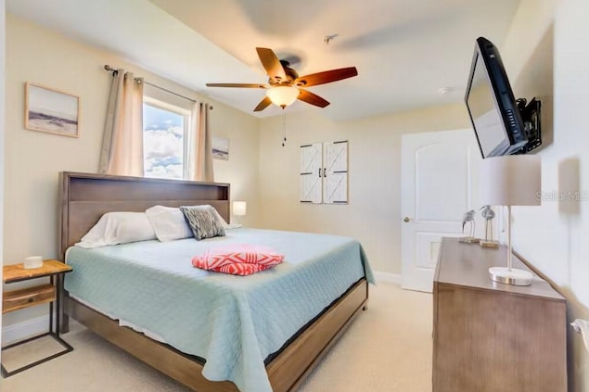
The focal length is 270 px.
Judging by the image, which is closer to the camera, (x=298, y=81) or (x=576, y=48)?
(x=576, y=48)

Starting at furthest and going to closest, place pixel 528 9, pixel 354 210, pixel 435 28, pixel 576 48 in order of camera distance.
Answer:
1. pixel 354 210
2. pixel 435 28
3. pixel 528 9
4. pixel 576 48

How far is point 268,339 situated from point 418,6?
7.14 ft

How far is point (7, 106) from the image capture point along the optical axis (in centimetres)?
215

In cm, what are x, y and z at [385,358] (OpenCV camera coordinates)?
(69, 123, 204)

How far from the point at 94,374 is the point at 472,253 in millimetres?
2659

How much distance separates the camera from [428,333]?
7.94ft

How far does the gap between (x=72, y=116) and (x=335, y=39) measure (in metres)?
2.49

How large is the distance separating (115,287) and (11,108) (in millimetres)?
1761

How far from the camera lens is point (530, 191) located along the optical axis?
3.63 ft

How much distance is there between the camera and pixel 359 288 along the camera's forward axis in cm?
264

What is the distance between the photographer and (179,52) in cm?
272

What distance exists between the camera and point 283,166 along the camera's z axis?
481 centimetres

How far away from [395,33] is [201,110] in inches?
105

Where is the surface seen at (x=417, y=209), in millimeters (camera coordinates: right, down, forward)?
(1645, 185, 3579)

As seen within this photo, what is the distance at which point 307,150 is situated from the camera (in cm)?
453

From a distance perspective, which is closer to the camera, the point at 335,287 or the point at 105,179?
the point at 335,287

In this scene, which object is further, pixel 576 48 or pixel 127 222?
pixel 127 222

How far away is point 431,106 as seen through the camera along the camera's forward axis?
3577mm

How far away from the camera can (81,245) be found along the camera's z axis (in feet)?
7.48

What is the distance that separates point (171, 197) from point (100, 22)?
1.82 metres

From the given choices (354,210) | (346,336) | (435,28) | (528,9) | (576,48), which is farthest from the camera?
(354,210)

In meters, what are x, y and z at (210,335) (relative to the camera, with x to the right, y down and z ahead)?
(-0.41, 0.68, 1.31)
